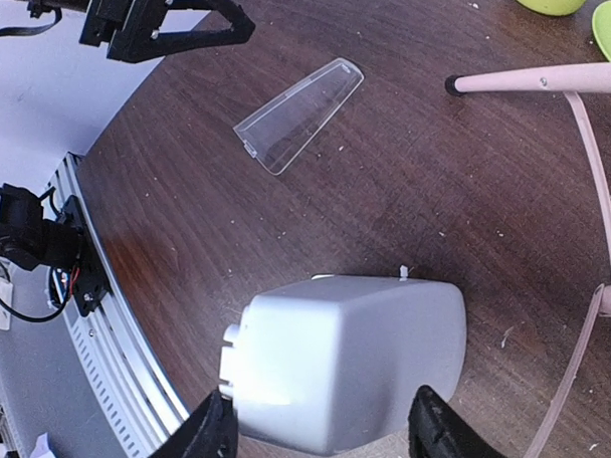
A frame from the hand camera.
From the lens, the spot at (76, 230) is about 41.0 cm away.
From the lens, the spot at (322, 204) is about 30.1 cm away.
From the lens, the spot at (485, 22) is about 28.5 cm away.
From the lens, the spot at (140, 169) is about 41.1 cm away.
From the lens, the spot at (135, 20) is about 13.8 cm away.
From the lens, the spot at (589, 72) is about 9.8 cm away.
